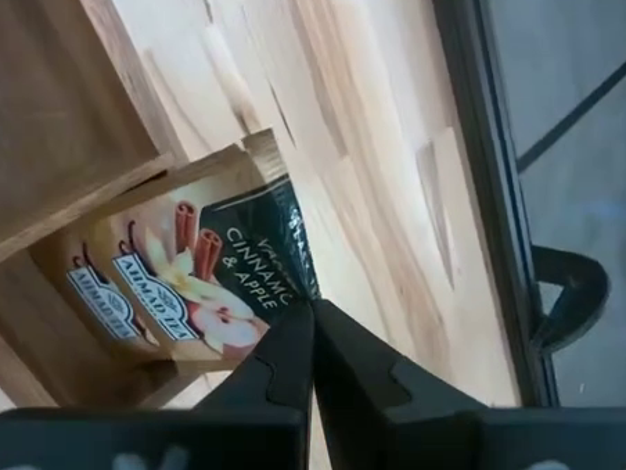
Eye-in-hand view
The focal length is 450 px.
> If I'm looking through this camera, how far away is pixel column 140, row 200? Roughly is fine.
120 millimetres.
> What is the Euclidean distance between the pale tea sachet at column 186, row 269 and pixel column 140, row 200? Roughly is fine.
23 millimetres.
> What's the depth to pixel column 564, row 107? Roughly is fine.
2105 millimetres.
